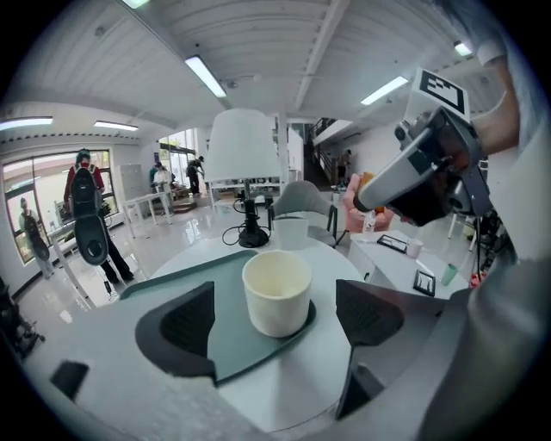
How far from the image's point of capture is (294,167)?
5.375 metres

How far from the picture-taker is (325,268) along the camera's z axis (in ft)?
0.889

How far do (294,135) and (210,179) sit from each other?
225.04 inches

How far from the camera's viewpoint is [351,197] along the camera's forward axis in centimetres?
141.6

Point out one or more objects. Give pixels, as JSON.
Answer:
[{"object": "cup", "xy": [278, 291]}]

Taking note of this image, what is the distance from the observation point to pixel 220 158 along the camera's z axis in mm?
250

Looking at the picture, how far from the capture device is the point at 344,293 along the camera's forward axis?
0.067m

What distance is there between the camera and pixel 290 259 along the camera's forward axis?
0.546 feet

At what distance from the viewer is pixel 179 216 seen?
292.6 centimetres

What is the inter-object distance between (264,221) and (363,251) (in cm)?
185.8

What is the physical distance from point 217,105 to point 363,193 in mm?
4039

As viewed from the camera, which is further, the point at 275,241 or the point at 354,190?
the point at 354,190

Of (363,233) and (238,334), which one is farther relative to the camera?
(363,233)

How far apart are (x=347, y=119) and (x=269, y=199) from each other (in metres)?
3.389

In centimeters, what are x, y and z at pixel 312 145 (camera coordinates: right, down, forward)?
(166.0, -339.7, 528.1)

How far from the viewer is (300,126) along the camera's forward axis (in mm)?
4815

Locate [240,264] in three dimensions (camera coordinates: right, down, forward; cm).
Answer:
(-8.4, 10.6, 29.4)

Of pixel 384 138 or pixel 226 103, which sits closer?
pixel 226 103
